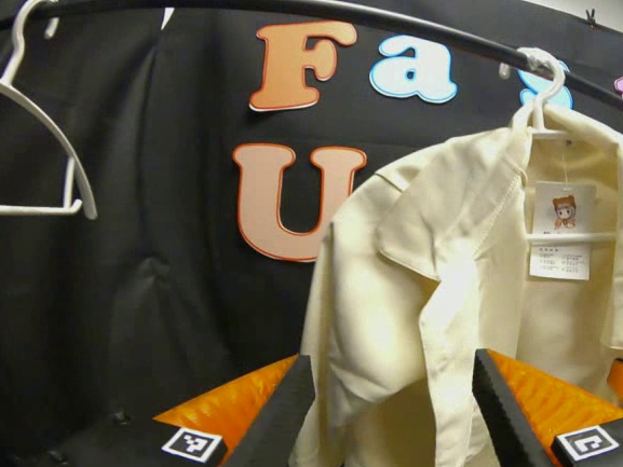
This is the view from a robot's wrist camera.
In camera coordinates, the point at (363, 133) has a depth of 71 centimeters.
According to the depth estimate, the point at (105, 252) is 65 centimeters from the camera.
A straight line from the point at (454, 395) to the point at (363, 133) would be 64 centimeters long.
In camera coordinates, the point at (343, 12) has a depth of 19 centimeters.
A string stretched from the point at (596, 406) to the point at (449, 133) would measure 73 centimeters.
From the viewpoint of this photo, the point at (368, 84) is 72 centimeters away.
